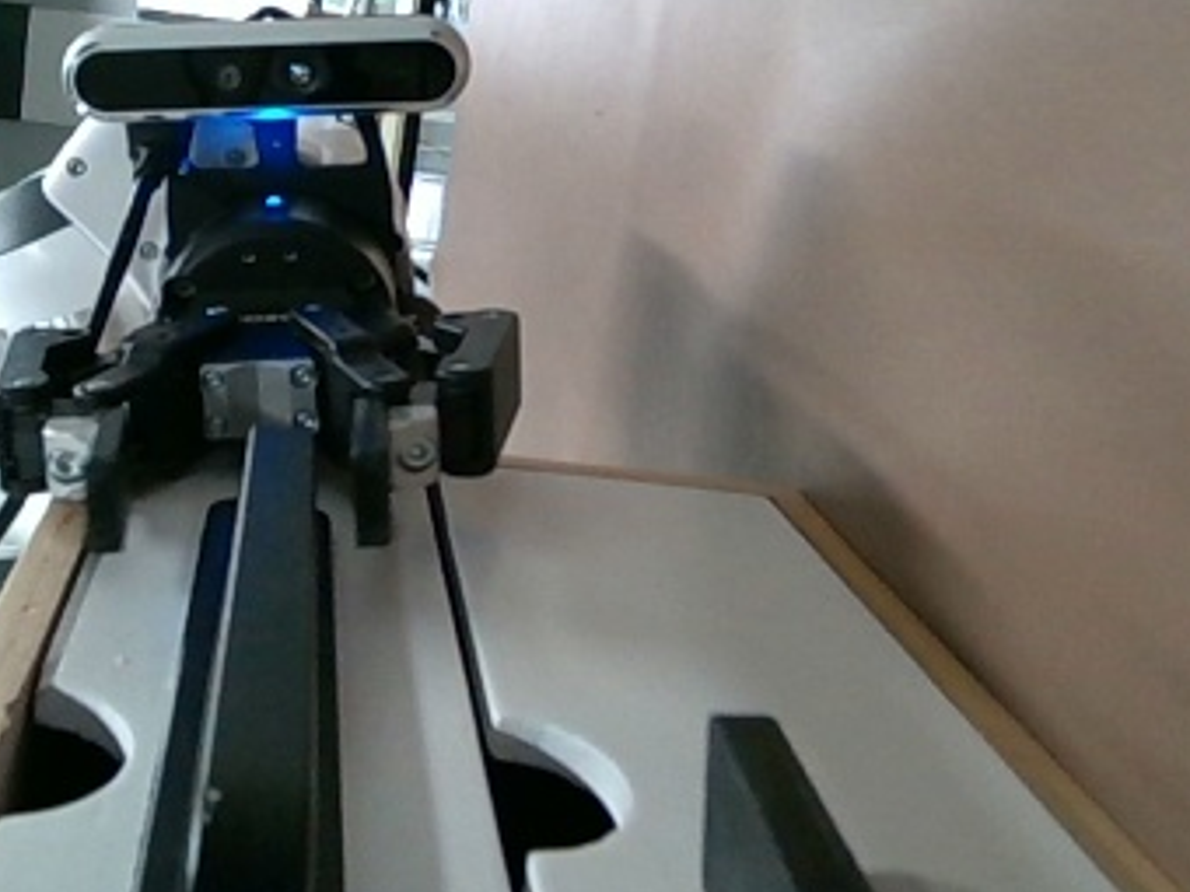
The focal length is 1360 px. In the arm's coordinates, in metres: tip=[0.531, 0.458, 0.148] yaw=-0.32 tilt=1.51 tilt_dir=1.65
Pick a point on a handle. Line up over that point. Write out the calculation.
Handle: at (274, 701)
Spot straight below the gripper: (318, 739)
Gap right in the picture ≈ -0.005 m
Gap up in the picture ≈ 0.010 m
Picture right, in the arm's axes = (cos(yaw), sin(yaw)) = (cos(-0.32), sin(-0.32)) = (0.949, -0.315)
Picture up, in the arm's axes = (-sin(yaw), cos(yaw)) = (0.315, 0.949)
Move = gap right × picture right + gap up × picture up = -0.005 × (0.949, -0.315) + 0.010 × (0.315, 0.949) = (-0.002, 0.011) m
Target = tip + move = (0.531, 0.458) + (-0.002, 0.011) = (0.529, 0.469) m
Length of the move = √((-0.002)² + 0.011²) = 0.011 m
Lined up before moving (within 0.02 m)? 0.011 < 0.02, so yes
